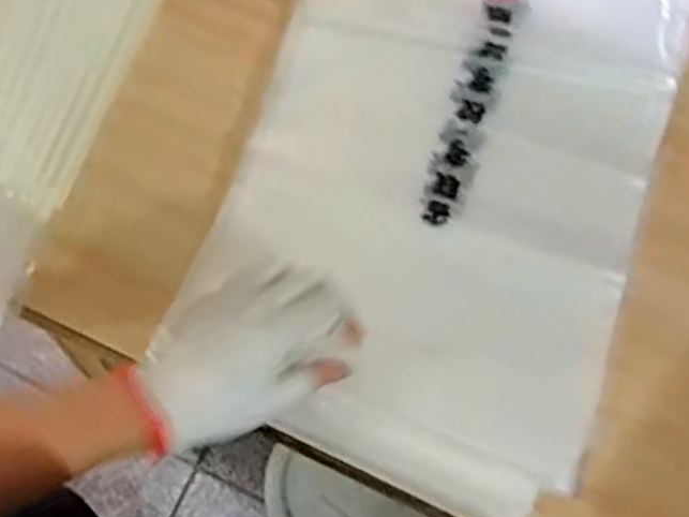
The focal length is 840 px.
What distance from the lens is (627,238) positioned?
2.069 feet

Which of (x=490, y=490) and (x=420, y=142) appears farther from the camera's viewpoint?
(x=420, y=142)

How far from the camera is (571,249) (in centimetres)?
62.5

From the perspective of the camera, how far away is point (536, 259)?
0.62 m

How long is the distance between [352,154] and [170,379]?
0.812ft

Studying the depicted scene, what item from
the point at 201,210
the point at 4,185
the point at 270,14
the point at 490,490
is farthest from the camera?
the point at 270,14

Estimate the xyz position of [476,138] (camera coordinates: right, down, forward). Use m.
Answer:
(0.098, -0.090, 0.665)

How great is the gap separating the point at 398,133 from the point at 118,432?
1.066ft

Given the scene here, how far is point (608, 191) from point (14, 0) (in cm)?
43.0

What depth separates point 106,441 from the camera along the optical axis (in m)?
0.46

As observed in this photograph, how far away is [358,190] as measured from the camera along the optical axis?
25.21 inches

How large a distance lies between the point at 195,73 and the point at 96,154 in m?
0.11

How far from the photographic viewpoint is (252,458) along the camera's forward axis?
1.37 m

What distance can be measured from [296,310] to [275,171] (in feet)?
0.52

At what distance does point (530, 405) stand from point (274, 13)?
1.243 ft

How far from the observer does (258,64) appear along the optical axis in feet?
2.27

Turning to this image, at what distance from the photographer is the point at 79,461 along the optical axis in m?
0.46

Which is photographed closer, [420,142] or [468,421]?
[468,421]

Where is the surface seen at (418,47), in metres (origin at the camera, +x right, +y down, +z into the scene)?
(0.057, -0.167, 0.693)

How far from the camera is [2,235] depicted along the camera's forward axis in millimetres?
534

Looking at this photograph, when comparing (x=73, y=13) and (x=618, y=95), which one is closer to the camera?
(x=73, y=13)

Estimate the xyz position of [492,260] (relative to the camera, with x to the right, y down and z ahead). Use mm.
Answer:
(104, 2, 621)

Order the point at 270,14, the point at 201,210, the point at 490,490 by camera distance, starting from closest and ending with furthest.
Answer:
the point at 490,490 → the point at 201,210 → the point at 270,14
